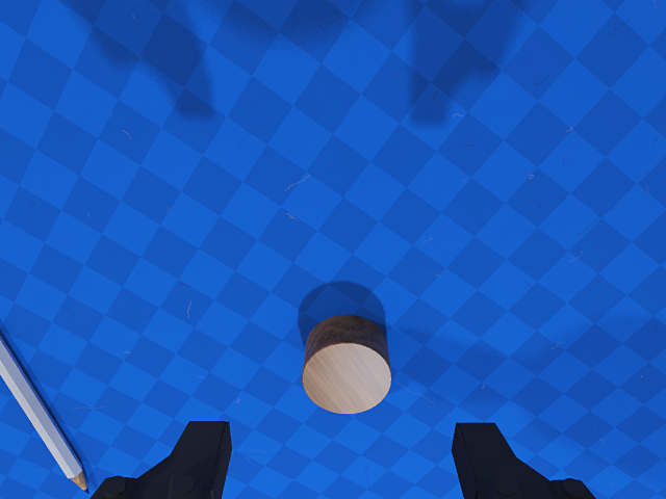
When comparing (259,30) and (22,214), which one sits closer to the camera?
(259,30)

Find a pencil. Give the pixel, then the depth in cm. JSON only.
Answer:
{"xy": [40, 417], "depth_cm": 22.6}

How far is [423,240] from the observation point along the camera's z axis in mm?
194

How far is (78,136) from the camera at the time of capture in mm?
179

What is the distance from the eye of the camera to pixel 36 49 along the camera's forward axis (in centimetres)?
16.7

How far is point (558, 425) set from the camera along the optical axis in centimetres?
23.2

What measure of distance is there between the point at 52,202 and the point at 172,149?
0.173 feet

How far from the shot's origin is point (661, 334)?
21.0 centimetres

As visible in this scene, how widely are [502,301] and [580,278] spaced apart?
1.25 inches

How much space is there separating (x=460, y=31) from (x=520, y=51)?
0.02 m

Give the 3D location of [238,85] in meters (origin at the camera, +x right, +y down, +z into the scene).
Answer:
(-0.032, -0.056, 0.171)

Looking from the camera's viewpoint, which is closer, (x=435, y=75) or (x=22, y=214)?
(x=435, y=75)

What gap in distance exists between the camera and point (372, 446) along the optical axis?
9.43 inches

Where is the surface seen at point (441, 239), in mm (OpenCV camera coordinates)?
(42, -4, 194)

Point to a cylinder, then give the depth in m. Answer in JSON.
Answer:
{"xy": [347, 365], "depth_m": 0.195}

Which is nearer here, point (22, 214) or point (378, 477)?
point (22, 214)

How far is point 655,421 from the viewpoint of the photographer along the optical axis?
230mm

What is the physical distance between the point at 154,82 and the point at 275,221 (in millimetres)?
64

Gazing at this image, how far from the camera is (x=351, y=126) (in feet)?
0.58
